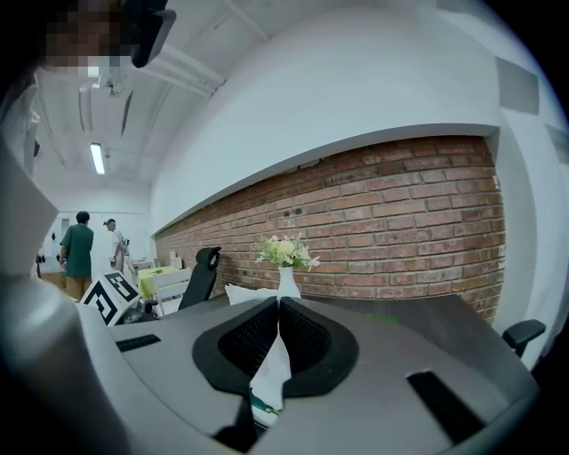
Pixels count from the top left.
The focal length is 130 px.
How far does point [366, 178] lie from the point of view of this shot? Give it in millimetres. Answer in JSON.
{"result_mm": 513}

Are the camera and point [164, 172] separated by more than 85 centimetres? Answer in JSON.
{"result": true}

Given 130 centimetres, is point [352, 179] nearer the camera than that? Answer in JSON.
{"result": true}

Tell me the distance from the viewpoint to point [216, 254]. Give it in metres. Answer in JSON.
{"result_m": 0.898}

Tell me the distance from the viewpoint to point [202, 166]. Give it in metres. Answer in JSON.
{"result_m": 1.004}

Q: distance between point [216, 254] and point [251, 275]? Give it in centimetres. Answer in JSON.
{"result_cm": 29.1}

